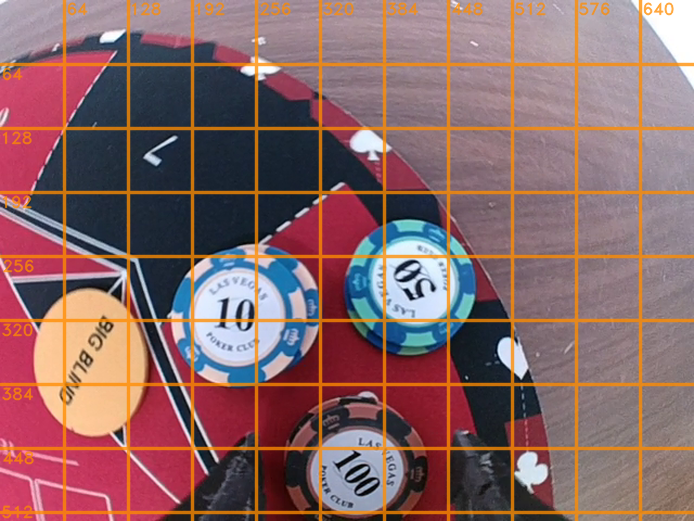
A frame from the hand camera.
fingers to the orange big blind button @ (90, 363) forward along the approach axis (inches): 0.4
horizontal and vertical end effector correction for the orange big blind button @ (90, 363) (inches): 3.4 left; 0.7 up
